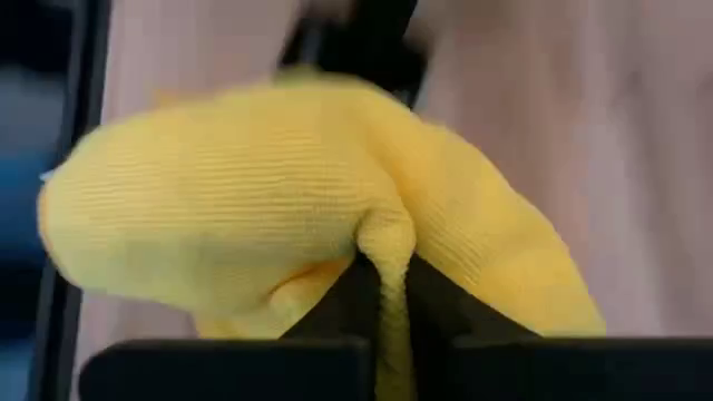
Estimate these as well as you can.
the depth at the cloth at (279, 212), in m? Depth: 0.097 m.
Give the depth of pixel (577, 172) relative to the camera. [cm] Somewhere near 19.0 cm.
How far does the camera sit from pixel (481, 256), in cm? It's about 10.0 cm away.
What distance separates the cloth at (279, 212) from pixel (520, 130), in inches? Around 5.9 in.
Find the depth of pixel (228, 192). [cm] About 9.8 cm.
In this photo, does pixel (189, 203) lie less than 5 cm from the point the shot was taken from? no
